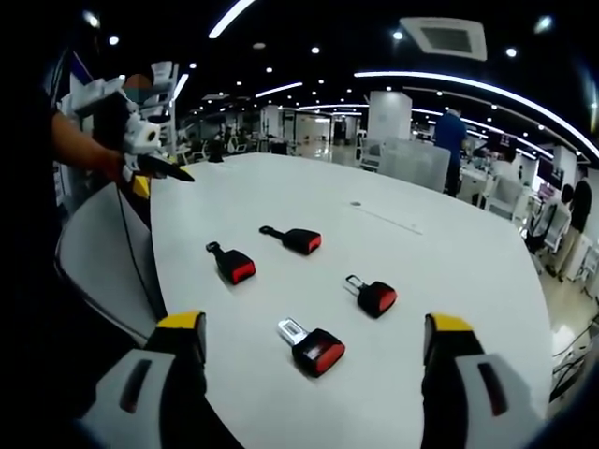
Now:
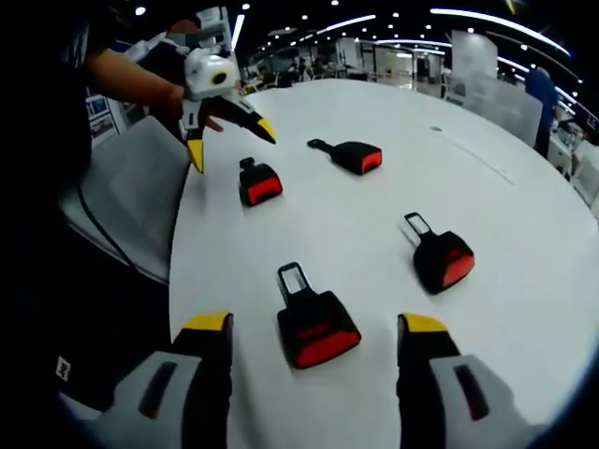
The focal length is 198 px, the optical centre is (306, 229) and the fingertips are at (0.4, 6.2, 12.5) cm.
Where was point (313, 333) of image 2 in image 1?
[317, 352]
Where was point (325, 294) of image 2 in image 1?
[315, 330]
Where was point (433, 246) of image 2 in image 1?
[368, 292]
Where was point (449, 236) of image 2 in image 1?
[377, 284]
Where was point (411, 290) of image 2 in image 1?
[361, 319]
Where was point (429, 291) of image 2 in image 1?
[372, 316]
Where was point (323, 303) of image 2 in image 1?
[317, 335]
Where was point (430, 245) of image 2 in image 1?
[366, 292]
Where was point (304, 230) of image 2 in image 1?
[281, 298]
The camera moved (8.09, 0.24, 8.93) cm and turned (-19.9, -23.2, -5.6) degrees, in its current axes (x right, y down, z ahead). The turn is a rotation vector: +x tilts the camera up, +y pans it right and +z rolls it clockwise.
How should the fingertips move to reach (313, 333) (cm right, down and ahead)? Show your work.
Same point in image 1: (317, 352)
Lens distortion: large, but it has little effect on this depth
With the camera's turn undone = (317, 352) rotated by (19.9, 23.2, 5.6) degrees = (388, 281)
Shift in x = 388 - 313 = 75 px
Pixels from centre = 388 - 306 = 82 px
Depth = (focal length * move right - pixels from centre * move ahead) / shift = (198 * 8.09 - 82 * 8.93) / 75 = (1601.82 - 732.26) / 75 = 869.56 / 75 = 11.6 cm
Right of the camera ~ 0.5 cm
Down from the camera ~ 6.8 cm
Offset = (right, down, depth) - fingertips = (0.5, 6.8, 11.6) - (0.4, 6.2, 12.5) = (0.1, 0.6, -0.9) cm
Between the fingers? yes
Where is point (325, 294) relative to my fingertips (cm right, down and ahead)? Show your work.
Same point in image 1: (315, 330)
Lens distortion: small
With the camera's turn undone = (315, 330) rotated by (19.9, 23.2, 5.6) degrees = (389, 263)
Shift in x = 389 - 325 = 64 px
Pixels from centre = 389 - 306 = 83 px
Depth = (focal length * move right - pixels from centre * move ahead) / shift = (198 * 8.09 - 83 * 8.93) / 64 = (1601.82 - 741.19) / 64 = 860.63 / 64 = 13.4 cm
Right of the camera ~ 1.3 cm
Down from the camera ~ 4.6 cm
Offset = (right, down, depth) - fingertips = (1.3, 4.6, 13.4) - (0.4, 6.2, 12.5) = (0.9, -1.6, 0.9) cm
Between the fingers? maybe
